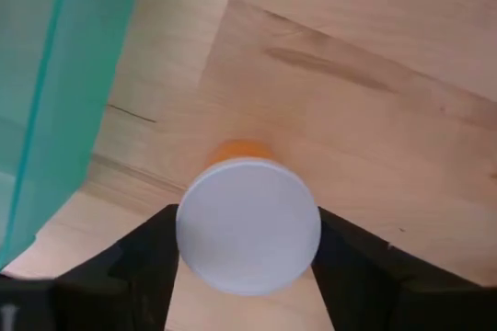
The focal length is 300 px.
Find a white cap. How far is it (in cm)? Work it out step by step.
Pixel: (249, 216)
Endpoints: (177, 226), (319, 226)
Span in pixels = 319 - 177 = 142 px
True span ~ 4.2 cm
Distance = focal length * true span / span in pixels = 300 * 4.2 / 142 = 8.9 cm
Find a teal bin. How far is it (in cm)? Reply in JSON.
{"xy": [18, 74], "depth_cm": 14.9}
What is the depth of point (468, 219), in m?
0.15
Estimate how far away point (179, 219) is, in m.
0.09
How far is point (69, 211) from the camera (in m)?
0.17
